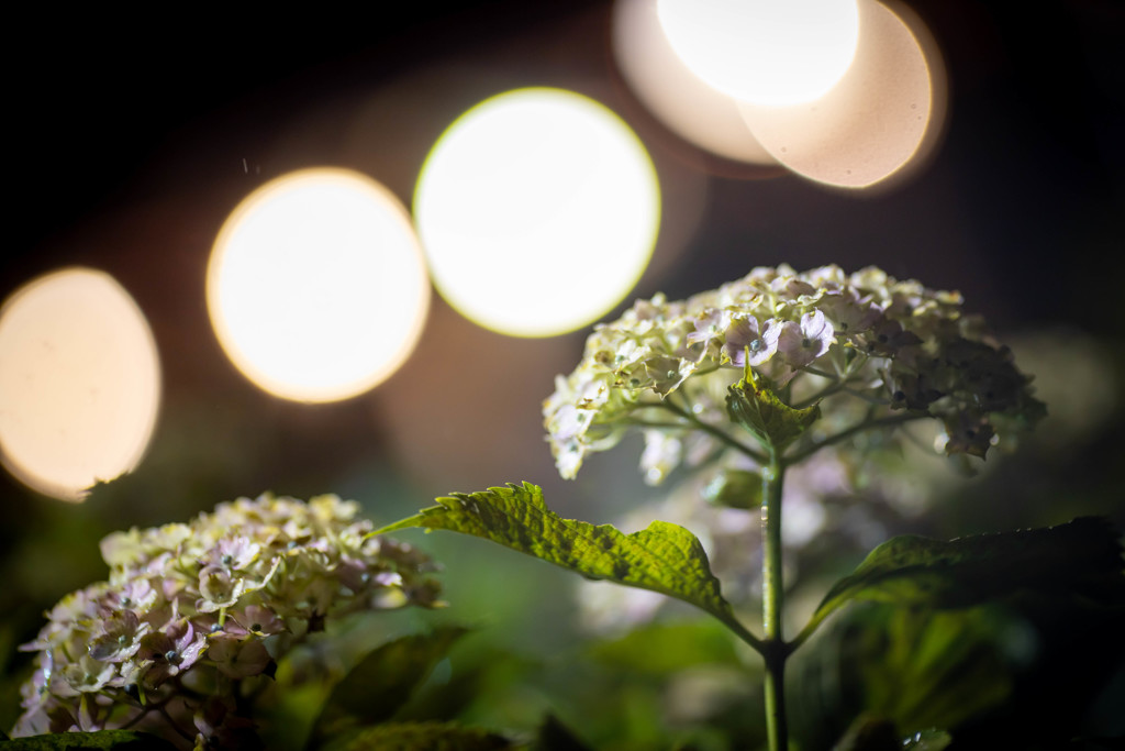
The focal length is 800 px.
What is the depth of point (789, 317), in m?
0.253
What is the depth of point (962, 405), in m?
0.266
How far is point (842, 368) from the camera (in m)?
0.269
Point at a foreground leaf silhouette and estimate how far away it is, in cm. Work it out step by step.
Position in the image: (585, 547)
Opposite edges: (372, 532), (757, 641)
Size in the image = √((757 - 372)² + (641 - 532)²) = 400 px
Actual size ≈ 12.0 cm
Distance = focal length × actual size / size in the image = 800 × 12.0 / 400 = 24.0 cm
